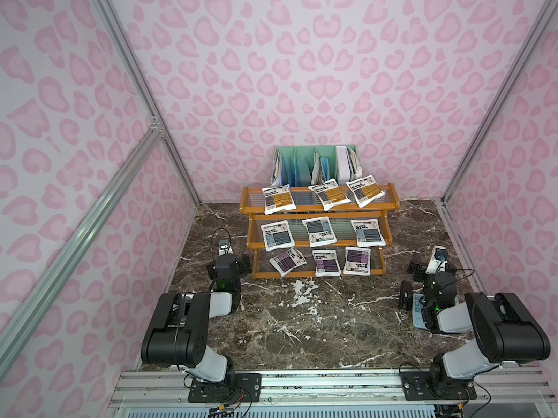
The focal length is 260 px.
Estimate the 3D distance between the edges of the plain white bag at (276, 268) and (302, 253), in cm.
11.4
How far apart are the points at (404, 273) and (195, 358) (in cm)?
77.8
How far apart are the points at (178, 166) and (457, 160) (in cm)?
117.7
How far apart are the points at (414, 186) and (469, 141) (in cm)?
28.2
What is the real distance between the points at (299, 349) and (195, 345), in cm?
44.8
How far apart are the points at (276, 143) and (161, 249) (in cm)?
61.1
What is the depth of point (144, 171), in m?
0.905
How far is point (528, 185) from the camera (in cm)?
82.7
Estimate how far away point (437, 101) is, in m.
0.931
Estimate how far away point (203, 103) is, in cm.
92.5
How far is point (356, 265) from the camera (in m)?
0.974
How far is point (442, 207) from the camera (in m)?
1.234
